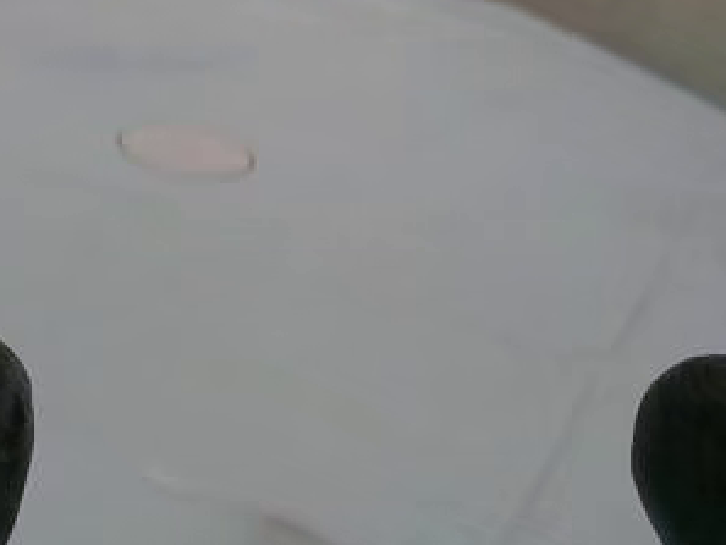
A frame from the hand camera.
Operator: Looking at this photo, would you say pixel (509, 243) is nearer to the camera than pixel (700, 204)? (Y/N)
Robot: Y
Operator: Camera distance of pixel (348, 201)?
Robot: 36.9 cm
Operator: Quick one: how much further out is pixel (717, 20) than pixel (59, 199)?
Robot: 59.5 cm
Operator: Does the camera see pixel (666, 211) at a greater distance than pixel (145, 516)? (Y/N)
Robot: Y
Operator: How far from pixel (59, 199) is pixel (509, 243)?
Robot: 16.0 cm
